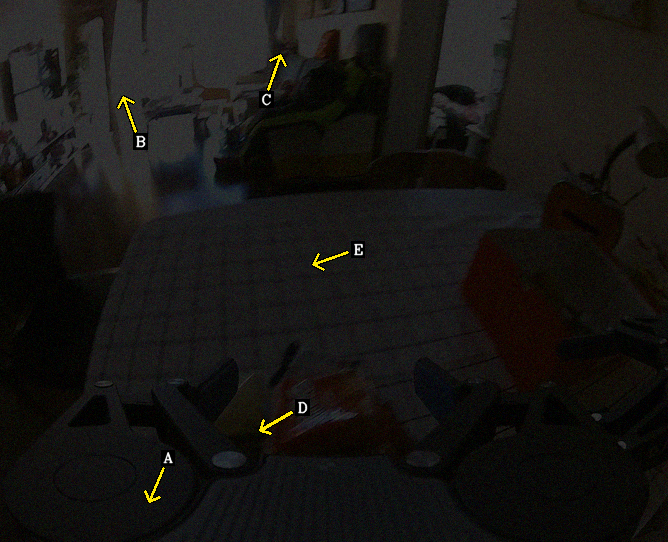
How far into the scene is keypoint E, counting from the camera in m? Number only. 0.489
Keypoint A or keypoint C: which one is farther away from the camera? keypoint C
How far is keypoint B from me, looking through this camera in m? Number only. 3.105
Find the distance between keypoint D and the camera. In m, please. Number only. 0.264
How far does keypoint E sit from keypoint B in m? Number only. 4.293
